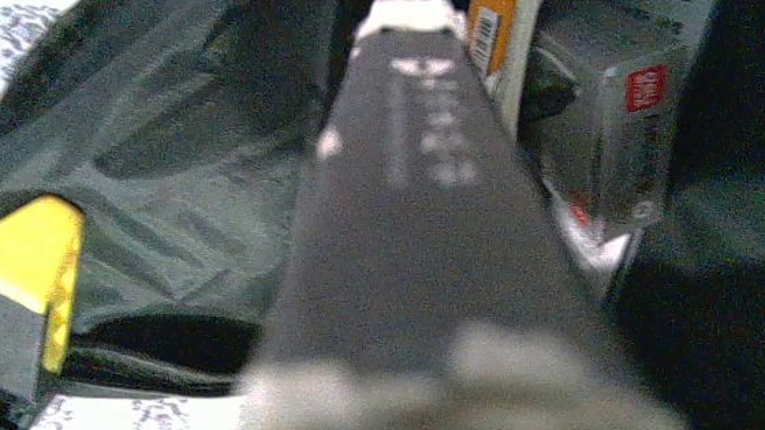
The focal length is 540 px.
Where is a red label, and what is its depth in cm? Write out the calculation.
Position in the image: (646, 85)
Endpoints: (646, 70), (646, 108)
Span in pixels = 108 − 70 = 38 px
Real span ≈ 1.4 cm
Distance = focal length × real span ÷ span in pixels = 540 × 1.4 ÷ 38 = 19.9 cm
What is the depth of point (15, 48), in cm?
71.3
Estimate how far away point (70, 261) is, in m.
0.19
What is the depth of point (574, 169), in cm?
22.8
